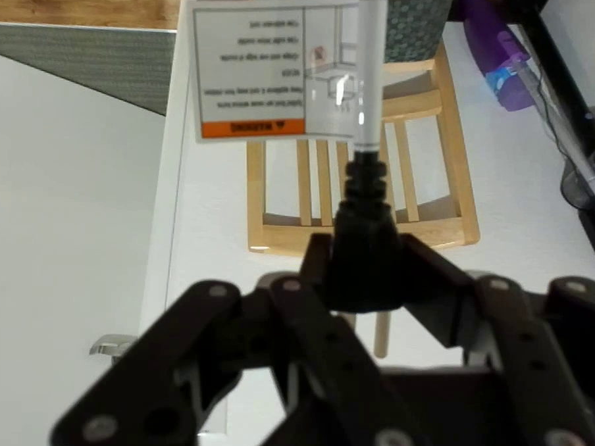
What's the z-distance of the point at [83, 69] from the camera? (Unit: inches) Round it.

66 in.

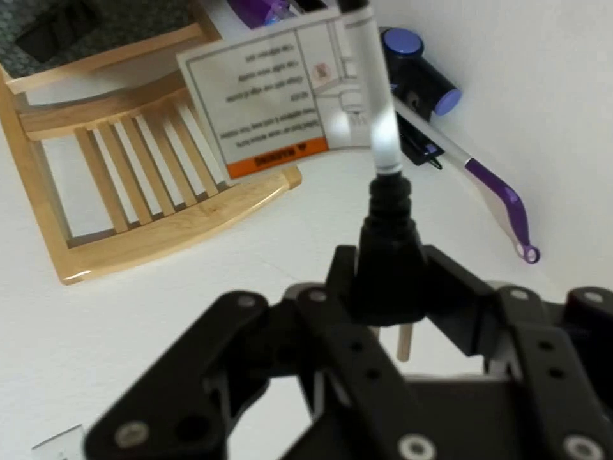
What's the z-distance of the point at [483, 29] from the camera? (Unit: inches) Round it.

34 in.

